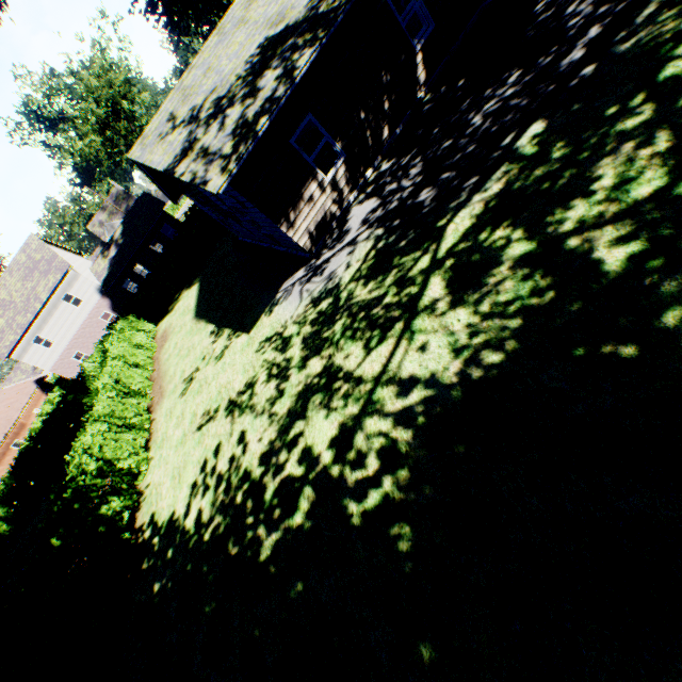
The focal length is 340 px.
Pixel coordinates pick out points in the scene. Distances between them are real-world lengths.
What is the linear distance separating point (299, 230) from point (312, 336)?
3823mm

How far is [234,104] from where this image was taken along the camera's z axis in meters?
9.30

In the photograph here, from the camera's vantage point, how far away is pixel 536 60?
795cm

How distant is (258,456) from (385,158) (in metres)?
9.91

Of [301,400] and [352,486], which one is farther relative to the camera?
[301,400]

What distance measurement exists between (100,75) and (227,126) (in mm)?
46279

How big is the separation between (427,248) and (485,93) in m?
5.01

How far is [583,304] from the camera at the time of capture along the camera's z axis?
4531 mm

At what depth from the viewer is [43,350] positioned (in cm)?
3394

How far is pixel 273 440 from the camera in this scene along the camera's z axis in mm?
7941

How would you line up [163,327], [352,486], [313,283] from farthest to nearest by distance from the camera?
[163,327] → [313,283] → [352,486]

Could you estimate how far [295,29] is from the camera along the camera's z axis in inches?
358

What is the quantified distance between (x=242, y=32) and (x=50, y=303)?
3402 cm

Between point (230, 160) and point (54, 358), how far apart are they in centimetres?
3775

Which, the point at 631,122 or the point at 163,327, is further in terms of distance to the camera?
the point at 163,327

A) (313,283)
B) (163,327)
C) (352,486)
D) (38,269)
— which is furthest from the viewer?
(38,269)

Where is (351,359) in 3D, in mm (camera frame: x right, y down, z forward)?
(219, 404, 7383)

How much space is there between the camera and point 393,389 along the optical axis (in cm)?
612

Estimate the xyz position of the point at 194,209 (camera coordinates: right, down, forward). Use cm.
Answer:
(-1082, -972, 2519)

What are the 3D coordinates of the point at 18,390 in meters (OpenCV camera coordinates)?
(-38.43, 5.91, 40.66)

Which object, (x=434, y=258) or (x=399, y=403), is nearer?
(x=399, y=403)

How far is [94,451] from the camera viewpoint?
37.4ft

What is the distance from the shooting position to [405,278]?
7.43 metres
